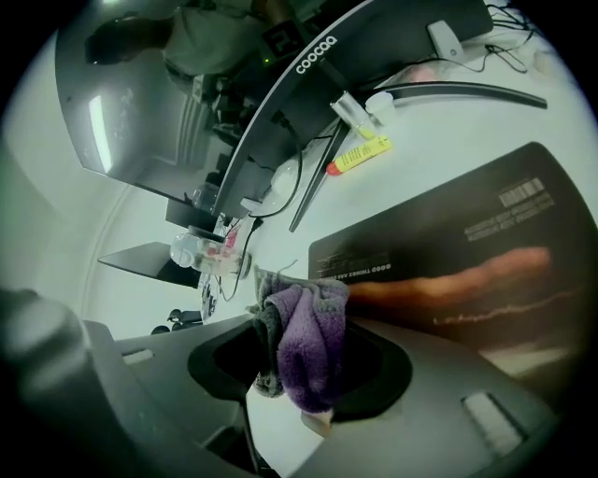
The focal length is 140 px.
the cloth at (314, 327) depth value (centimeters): 6.9
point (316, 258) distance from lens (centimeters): 15.8
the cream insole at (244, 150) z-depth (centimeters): Not found
